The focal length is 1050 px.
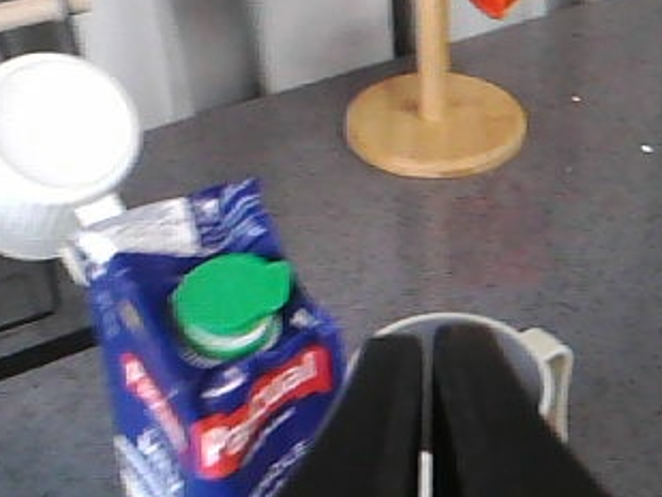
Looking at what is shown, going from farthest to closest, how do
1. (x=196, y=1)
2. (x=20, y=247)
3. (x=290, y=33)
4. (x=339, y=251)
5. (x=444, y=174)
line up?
(x=290, y=33)
(x=196, y=1)
(x=444, y=174)
(x=339, y=251)
(x=20, y=247)

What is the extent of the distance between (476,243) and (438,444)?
536mm

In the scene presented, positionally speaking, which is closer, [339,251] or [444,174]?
[339,251]

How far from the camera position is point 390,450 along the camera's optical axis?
90 millimetres

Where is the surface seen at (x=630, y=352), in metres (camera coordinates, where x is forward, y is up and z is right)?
(0.550, -0.055, 0.158)

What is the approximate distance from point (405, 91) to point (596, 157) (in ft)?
0.498

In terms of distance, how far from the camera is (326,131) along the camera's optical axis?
2.434 ft

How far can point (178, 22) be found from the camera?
0.729 m

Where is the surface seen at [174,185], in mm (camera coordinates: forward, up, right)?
(707, 42, -102)

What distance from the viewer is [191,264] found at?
1.088 feet

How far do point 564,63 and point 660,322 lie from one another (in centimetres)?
28.7

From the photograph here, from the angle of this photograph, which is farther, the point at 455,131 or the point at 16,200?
the point at 455,131

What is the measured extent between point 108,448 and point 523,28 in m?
0.482

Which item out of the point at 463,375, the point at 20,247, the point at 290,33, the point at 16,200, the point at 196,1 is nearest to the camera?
the point at 463,375

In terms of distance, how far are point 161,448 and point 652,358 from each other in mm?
301

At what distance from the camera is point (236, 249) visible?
338 mm

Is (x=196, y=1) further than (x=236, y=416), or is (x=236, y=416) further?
(x=196, y=1)

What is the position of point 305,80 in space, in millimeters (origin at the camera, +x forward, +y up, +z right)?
(818, 131, -21)

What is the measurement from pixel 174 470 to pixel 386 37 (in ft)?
1.772

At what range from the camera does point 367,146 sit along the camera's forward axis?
70.6 centimetres

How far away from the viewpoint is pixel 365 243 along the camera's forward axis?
2.108 feet

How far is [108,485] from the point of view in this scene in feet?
1.709

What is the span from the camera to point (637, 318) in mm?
568
